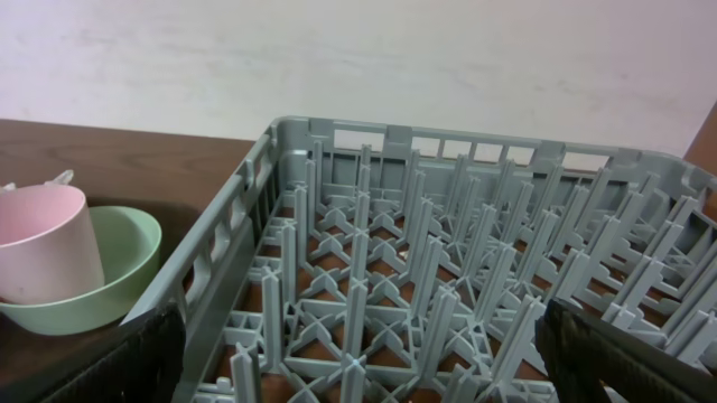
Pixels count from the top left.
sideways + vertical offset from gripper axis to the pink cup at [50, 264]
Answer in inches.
left: 8.0 in, then down: 2.6 in

